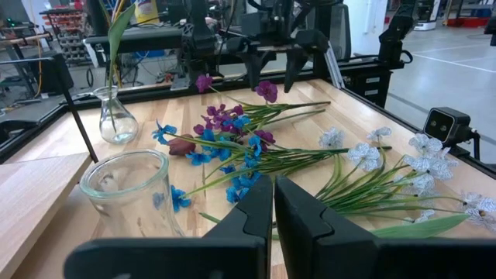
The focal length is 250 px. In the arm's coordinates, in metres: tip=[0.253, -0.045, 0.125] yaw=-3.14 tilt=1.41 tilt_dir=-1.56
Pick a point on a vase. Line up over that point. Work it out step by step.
Vase: pixel (111, 181)
Where the gripper would land: below the picture
Offset right in the picture ≈ -0.101 m
Offset up in the picture ≈ 0.039 m
Picture right, in the arm's axes = (cos(yaw), sin(yaw)) = (cos(-3.14), sin(-3.14)) = (-1.000, -0.002)
Picture up, in the arm's axes = (-sin(yaw), cos(yaw)) = (0.002, -1.000)
Move = offset right × picture right + offset up × picture up = -0.101 × (-1.000, -0.002) + 0.039 × (0.002, -1.000) = (0.101, -0.039) m
Target = tip + move = (0.253, -0.045) + (0.101, -0.039) = (0.354, -0.084) m
Length of the move = √(0.101² + (-0.039)²) = 0.108 m
Already lined up (within 0.02 m)? 0.108 ≥ 0.02, so no
